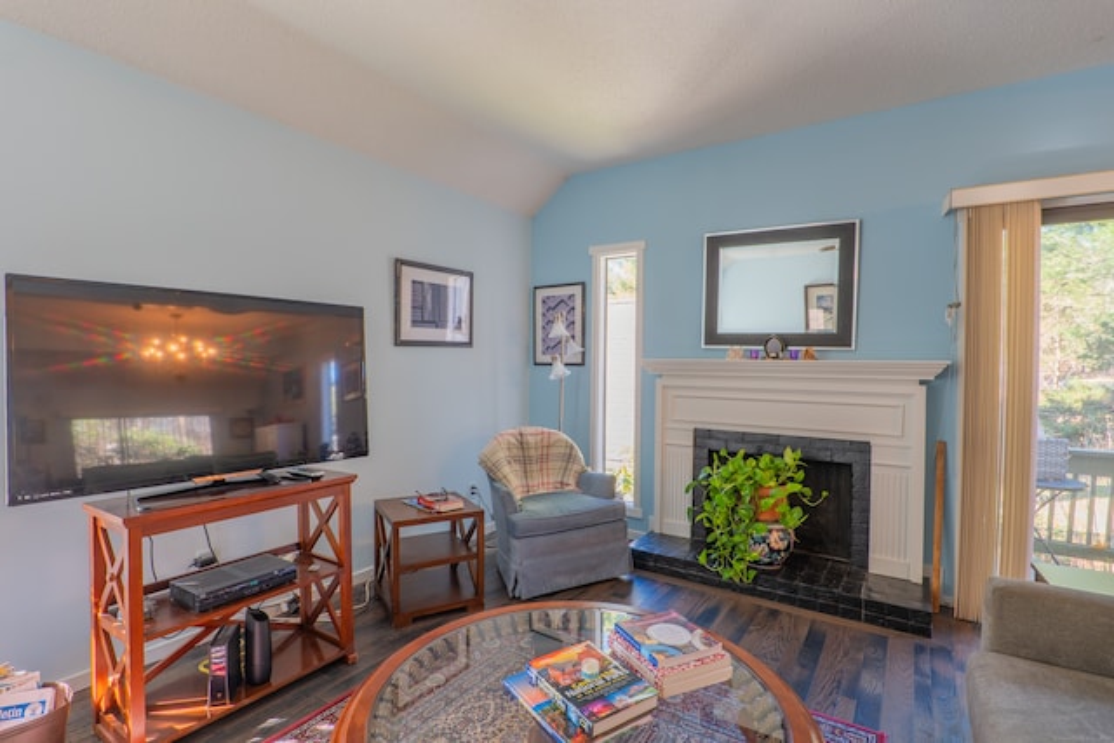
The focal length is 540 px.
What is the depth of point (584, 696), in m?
1.354
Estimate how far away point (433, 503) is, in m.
2.813
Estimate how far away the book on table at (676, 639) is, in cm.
151.7
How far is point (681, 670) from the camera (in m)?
1.440
